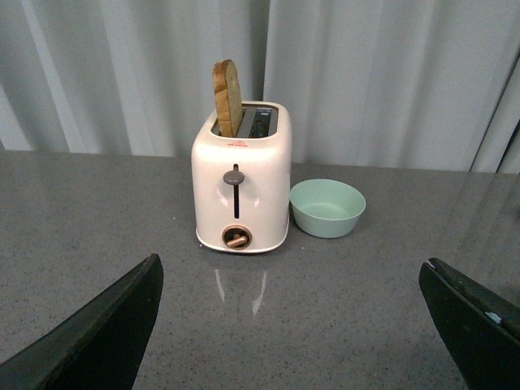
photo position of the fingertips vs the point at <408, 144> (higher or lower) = lower
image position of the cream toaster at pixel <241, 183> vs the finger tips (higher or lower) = higher
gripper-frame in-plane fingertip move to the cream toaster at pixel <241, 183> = 1 inch left; 4 inches down
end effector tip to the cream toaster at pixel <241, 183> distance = 11 inches
